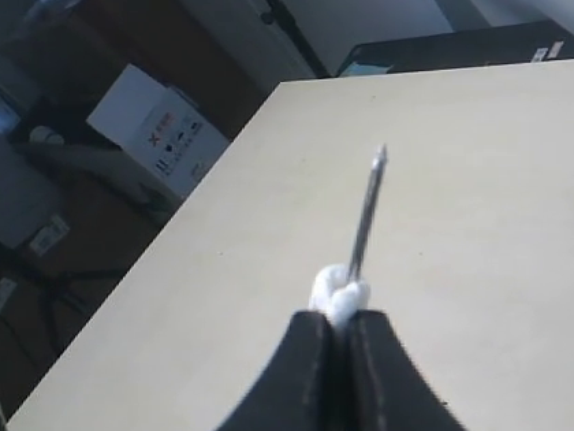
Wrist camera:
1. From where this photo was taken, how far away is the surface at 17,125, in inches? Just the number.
92.4
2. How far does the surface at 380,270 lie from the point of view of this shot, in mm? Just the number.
657
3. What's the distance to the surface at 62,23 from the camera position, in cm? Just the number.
189.2
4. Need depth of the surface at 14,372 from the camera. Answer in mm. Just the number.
1788
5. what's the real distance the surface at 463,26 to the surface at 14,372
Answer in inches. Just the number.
54.0
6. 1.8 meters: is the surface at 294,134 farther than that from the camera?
no
